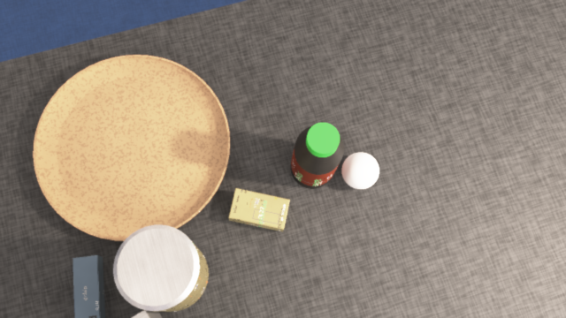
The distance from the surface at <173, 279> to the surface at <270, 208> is 14.6 centimeters.
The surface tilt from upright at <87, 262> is 90°.
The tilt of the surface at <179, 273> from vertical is 90°.
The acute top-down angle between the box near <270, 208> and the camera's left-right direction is 12°.
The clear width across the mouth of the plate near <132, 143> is 20.5 centimeters.
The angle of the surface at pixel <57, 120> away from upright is 68°.
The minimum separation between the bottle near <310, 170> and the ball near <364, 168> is 0.7 centimeters.
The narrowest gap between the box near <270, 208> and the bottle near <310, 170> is 2.3 centimeters.
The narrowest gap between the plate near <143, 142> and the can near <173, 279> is 0.4 centimeters.
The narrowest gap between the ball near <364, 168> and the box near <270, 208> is 6.3 centimeters.
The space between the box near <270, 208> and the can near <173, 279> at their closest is 4.4 centimeters.
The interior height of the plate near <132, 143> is 1.3 centimeters.
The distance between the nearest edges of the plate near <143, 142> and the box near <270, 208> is 1.7 centimeters.
